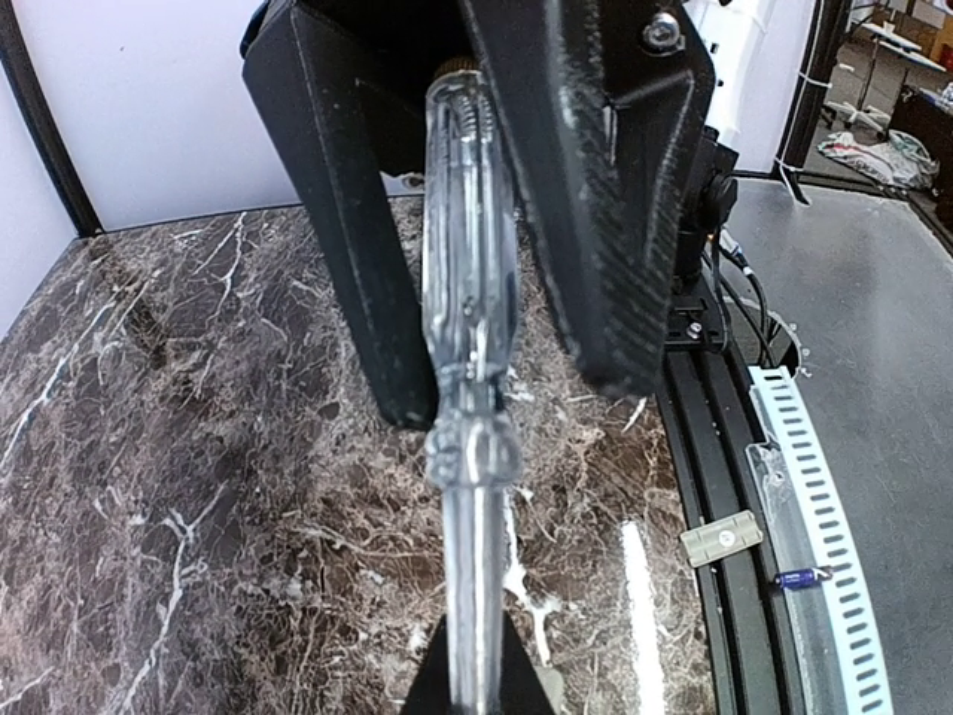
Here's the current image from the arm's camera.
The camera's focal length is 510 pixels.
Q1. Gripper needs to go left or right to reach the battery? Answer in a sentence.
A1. To reach the battery, the hand has to go right.

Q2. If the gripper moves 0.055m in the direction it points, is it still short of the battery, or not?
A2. yes

